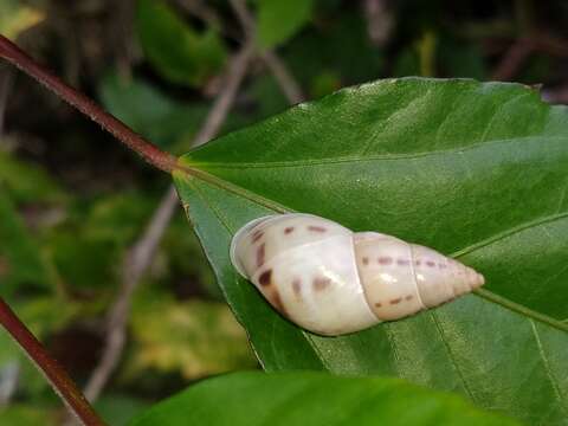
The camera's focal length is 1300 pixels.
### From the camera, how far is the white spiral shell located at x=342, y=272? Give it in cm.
~13.1 centimetres

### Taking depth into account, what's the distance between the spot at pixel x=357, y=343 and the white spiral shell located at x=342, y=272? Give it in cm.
~0.8 centimetres

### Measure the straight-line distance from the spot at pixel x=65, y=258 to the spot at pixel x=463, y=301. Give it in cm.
~8.6 centimetres

